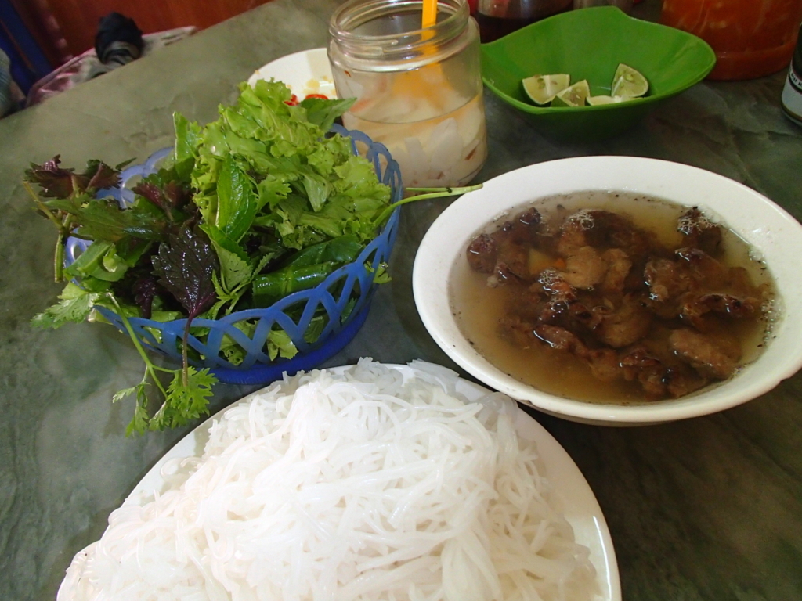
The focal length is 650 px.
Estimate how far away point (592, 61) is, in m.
0.478
